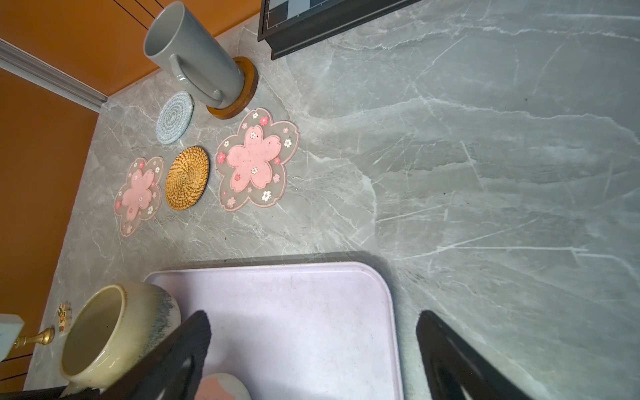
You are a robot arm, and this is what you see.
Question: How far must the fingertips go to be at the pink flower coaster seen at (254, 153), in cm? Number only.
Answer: 27.9

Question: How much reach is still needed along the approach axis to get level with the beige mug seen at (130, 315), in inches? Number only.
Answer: 3.7

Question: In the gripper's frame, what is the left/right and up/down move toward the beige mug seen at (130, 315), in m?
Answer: left 0.195; down 0.125

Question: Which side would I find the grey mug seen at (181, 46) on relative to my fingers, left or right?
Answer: left

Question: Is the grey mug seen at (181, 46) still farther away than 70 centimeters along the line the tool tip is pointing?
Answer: nope

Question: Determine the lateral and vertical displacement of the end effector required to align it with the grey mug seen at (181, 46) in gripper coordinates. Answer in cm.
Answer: left 16.9; up 11.8

